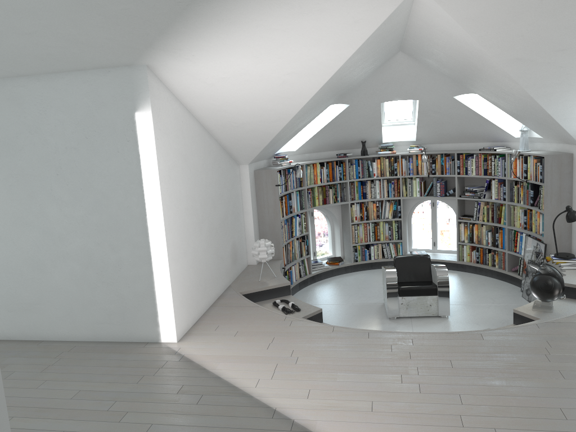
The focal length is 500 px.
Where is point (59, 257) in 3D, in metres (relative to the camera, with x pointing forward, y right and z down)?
(4.90, -2.25, 0.55)

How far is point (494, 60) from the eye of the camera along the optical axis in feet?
14.1

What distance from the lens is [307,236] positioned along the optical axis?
27.3ft

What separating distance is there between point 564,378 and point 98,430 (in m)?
3.39

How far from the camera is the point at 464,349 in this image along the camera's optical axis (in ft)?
14.0

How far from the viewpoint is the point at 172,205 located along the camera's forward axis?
15.9 feet

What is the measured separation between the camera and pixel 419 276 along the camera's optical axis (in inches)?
277

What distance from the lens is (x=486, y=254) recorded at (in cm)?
820

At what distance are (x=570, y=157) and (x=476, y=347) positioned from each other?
3599mm

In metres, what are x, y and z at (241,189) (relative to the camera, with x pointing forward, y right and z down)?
(7.13, -0.67, -0.16)

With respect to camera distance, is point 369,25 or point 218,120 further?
point 218,120

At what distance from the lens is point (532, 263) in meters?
6.98

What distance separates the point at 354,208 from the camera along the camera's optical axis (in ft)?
28.8

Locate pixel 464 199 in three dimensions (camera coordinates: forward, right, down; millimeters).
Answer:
(8283, 2939, -27)

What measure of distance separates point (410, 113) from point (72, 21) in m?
18.7

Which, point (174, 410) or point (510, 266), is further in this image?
point (510, 266)

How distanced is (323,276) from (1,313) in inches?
196

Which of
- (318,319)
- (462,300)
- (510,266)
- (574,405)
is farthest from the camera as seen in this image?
(510,266)

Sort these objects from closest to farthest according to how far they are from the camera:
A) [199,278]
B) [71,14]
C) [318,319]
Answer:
1. [71,14]
2. [199,278]
3. [318,319]

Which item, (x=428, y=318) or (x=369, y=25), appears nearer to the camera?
(x=369, y=25)

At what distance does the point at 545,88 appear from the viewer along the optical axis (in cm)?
478

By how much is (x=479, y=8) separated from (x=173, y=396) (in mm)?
3682

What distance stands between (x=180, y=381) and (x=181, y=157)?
2.19 m
